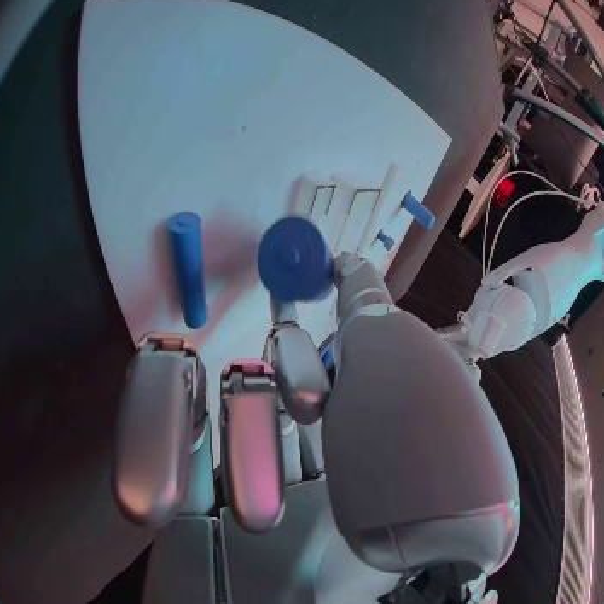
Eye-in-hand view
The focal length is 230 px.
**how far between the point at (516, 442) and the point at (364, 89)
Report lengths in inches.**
66.4

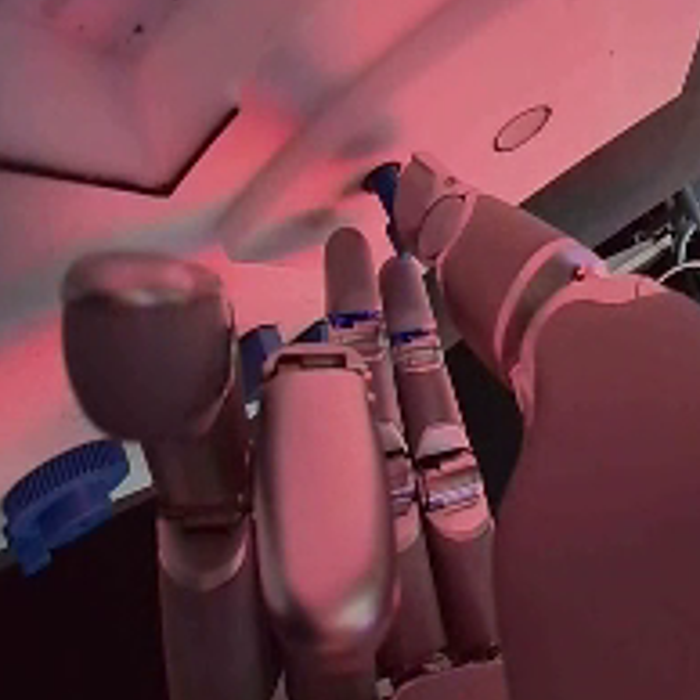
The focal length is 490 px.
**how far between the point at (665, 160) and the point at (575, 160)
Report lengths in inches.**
7.7

